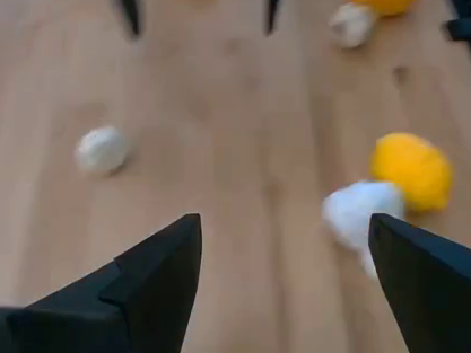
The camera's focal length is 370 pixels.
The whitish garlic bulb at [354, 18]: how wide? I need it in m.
0.041 m

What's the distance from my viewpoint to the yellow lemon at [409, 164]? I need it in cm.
27.3 cm

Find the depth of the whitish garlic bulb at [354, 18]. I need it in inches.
13.9 in

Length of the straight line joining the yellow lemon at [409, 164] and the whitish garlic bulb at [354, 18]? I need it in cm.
16.5 cm

